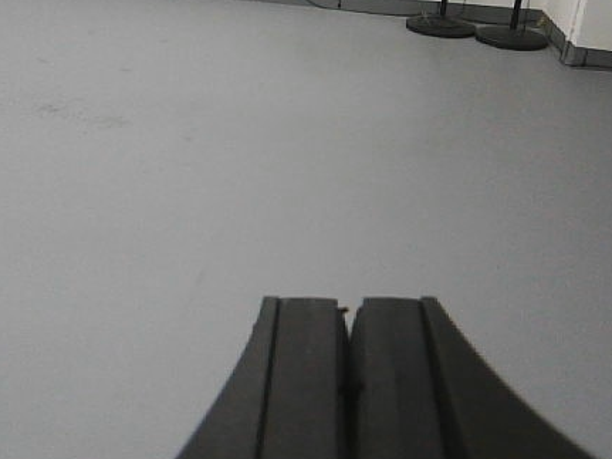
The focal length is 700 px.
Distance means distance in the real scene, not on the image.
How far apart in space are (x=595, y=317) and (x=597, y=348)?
0.11 m

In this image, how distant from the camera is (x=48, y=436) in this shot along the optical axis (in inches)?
50.38

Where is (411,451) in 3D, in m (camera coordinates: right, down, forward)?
(0.015, 0.032, 0.107)

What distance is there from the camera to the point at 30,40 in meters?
3.10

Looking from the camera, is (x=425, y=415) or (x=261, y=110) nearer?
(x=425, y=415)

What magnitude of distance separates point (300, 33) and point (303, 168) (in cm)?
149.4

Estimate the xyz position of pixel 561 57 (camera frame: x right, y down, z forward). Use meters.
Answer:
(1.243, -0.835, 3.326)

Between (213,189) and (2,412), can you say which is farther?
(213,189)

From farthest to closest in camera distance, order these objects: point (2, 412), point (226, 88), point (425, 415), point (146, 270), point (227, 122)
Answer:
point (226, 88)
point (227, 122)
point (146, 270)
point (2, 412)
point (425, 415)

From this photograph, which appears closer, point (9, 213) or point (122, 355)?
point (122, 355)

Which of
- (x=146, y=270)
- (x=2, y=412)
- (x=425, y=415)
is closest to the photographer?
(x=425, y=415)

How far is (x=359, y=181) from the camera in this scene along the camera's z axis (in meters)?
2.13

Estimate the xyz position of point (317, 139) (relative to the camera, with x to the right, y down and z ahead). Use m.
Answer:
(0.038, -0.303, 2.371)

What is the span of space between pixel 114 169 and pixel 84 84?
29.03 inches

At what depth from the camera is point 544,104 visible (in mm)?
2785

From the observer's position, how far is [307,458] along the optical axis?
0.11 m

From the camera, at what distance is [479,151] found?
7.758 ft

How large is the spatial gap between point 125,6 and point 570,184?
2.52 m

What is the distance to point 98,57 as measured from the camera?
2945 millimetres

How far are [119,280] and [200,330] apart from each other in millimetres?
260

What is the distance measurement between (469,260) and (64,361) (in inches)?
37.90

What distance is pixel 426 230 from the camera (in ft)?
6.24

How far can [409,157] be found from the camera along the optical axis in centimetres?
229.1
